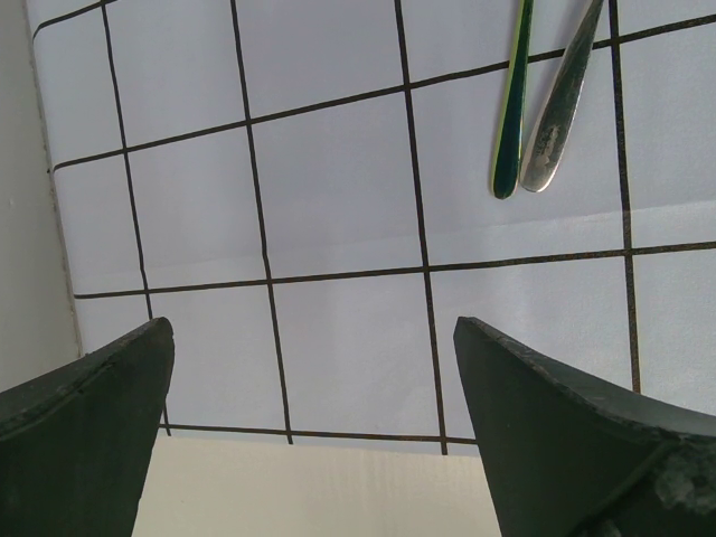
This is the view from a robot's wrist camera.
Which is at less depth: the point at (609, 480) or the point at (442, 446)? the point at (609, 480)
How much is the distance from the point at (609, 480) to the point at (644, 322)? 15.3 centimeters
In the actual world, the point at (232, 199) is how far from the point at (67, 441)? 18.4 centimeters
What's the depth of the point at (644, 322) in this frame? 20.5 centimeters
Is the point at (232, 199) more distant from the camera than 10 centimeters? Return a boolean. true
